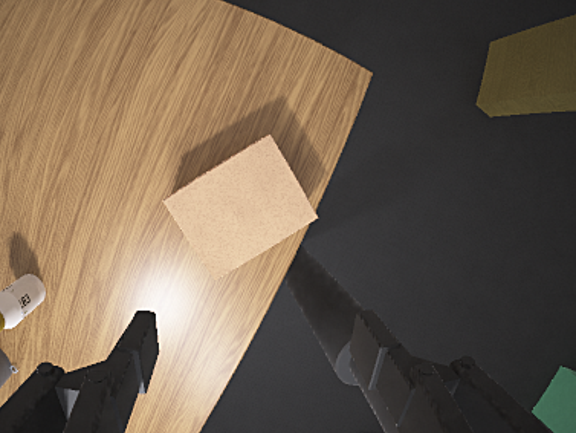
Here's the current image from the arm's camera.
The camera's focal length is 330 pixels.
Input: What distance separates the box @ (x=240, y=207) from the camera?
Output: 12.0 in.
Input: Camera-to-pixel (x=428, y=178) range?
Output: 47.0 in.
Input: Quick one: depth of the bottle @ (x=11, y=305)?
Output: 10.0 in.
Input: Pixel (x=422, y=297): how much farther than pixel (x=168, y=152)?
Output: 37.1 in.
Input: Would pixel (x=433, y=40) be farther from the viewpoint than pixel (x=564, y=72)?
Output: Yes.
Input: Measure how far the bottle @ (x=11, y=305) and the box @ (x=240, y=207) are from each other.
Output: 10.7 in.
